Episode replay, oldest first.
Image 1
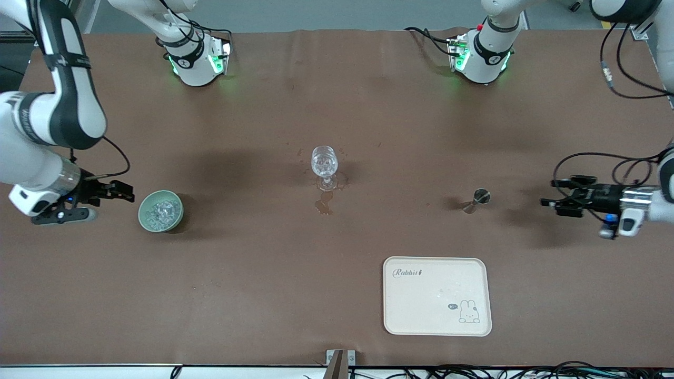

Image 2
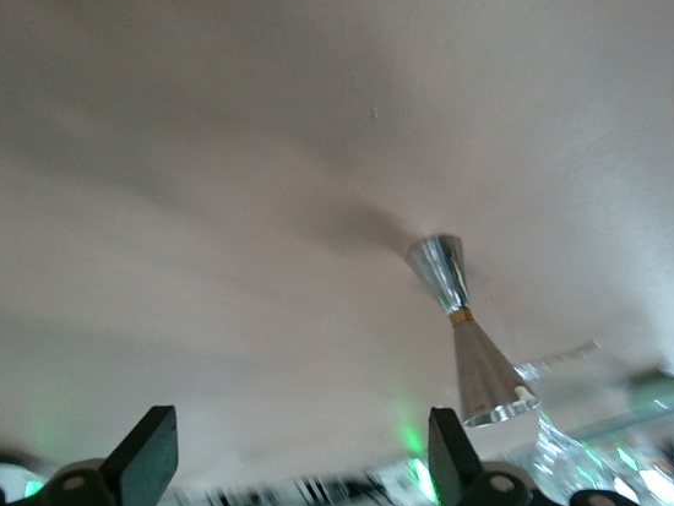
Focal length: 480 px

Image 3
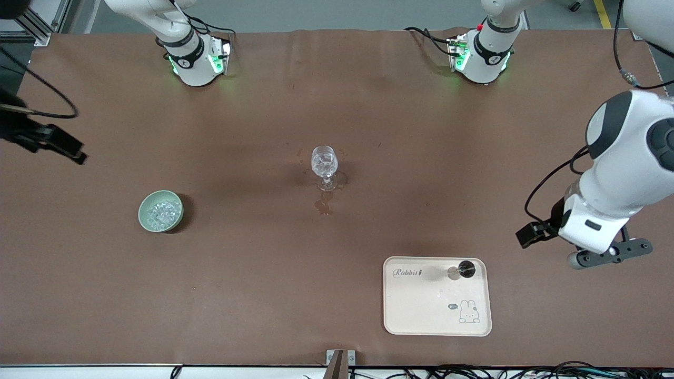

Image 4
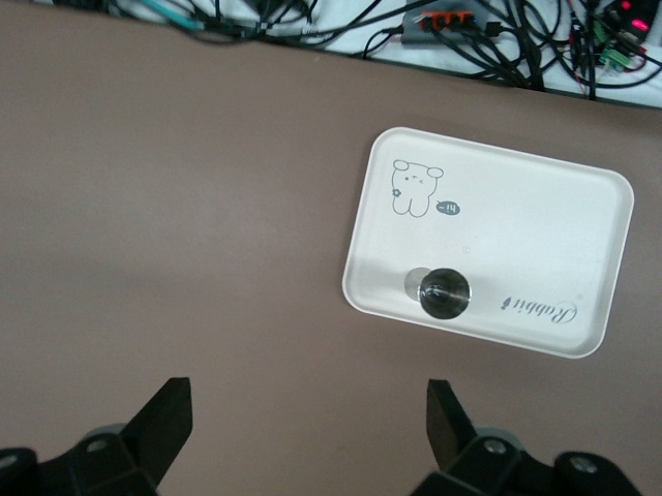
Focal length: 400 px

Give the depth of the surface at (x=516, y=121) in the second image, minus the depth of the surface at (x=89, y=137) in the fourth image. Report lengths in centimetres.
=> -25.0cm
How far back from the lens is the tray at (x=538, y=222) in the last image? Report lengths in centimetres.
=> About 47.2cm
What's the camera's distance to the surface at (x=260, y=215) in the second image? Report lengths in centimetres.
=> About 25.6cm
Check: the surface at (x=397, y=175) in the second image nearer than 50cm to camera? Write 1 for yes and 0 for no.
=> 1
